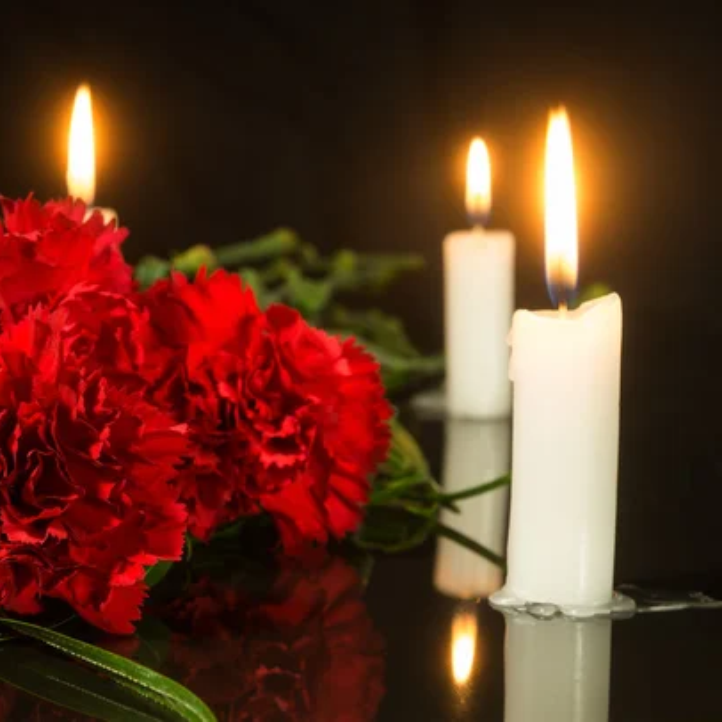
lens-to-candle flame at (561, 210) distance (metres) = 0.474
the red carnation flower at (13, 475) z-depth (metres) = 0.408
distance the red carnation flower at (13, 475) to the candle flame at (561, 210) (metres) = 0.140
